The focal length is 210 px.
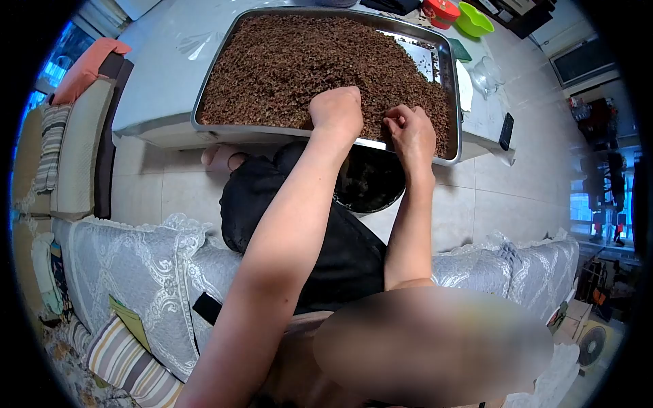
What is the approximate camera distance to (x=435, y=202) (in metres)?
0.903

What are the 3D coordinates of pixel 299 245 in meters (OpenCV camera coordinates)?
(-0.034, 0.042, 0.237)

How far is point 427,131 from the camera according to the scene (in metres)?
0.315

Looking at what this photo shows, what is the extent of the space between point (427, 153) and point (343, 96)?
0.164 meters

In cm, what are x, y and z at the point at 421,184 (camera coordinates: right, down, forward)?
(14.9, -4.0, 31.4)

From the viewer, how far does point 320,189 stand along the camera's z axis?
25.1 centimetres

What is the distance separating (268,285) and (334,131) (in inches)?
8.14

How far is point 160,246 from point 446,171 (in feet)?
3.698

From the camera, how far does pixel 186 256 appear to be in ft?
1.636

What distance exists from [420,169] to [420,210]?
0.223 ft

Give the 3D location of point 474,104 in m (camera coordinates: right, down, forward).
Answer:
(0.418, -0.300, 0.439)

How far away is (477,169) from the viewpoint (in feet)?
2.900

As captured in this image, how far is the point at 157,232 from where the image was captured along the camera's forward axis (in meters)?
0.470

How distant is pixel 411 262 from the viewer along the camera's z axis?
34.0 centimetres

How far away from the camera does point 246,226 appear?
0.278m

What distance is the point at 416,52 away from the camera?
1.304 ft
